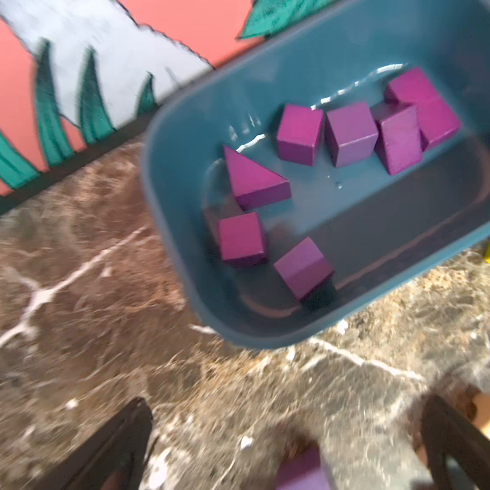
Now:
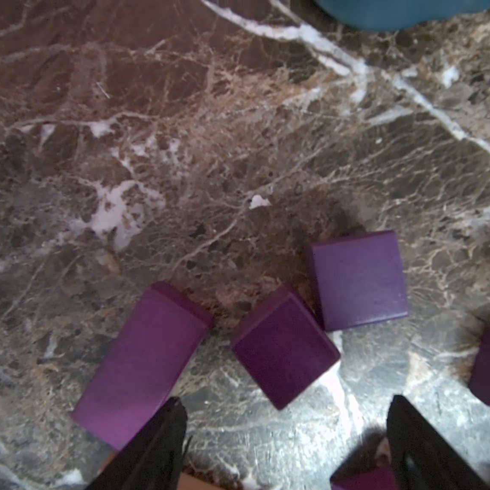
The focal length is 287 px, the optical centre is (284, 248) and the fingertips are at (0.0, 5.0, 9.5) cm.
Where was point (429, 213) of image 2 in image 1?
[355, 419]
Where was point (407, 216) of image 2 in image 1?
[342, 425]
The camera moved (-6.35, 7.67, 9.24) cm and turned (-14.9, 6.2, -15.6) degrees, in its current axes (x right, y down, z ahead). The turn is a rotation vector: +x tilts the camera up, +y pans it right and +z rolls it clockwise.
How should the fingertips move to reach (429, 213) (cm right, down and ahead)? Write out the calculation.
In image 1: (355, 419)
Lens distortion: small
Without the rotation = (355, 419) rotated by (14.9, -6.2, 15.6) degrees = (284, 336)
Parallax in x = 284 - 429 = -145 px
Pixels from centre = 284 - 284 = 0 px
Depth = (focal length * move right - pixels from centre * move ahead) / parallax = (287 * (-6.35) - 0 * 9.24) / (-145) = (-1822.45 - 0) / (-145) = -1822.45 / (-145) = 12.6 cm
Right of the camera = (x - centre x) * depth / focal length = (429 - 284) * 12.6 / 287 = 6.4 cm
Down from the camera = (y - centre y) * depth / focal length = (213 - 248) * 12.6 / 287 = -1.5 cm
Offset = (right, down, depth) - fingertips = (6.4, -1.5, 12.6) - (0.0, 5.0, 9.5) = (6.4, -6.5, 3.1) cm
Between the fingers? no
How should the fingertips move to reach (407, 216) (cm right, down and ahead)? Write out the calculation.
In image 1: (342, 425)
Lens distortion: small
Without the rotation = (342, 425) rotated by (14.9, -6.2, 15.6) degrees = (272, 338)
Parallax in x = 272 - 407 = -135 px
Pixels from centre = 272 - 284 = -12 px
Depth = (focal length * move right - pixels from centre * move ahead) / parallax = (287 * (-6.35) - (-12) * 9.24) / (-135) = (-1822.45 - (-110.88)) / (-135) = -1711.57 / (-135) = 12.7 cm
Right of the camera = (x - centre x) * depth / focal length = (407 - 284) * 12.7 / 287 = 5.4 cm
Down from the camera = (y - centre y) * depth / focal length = (216 - 248) * 12.7 / 287 = -1.4 cm
Offset = (right, down, depth) - fingertips = (5.4, -1.4, 12.7) - (0.0, 5.0, 9.5) = (5.4, -6.4, 3.2) cm
Between the fingers? no
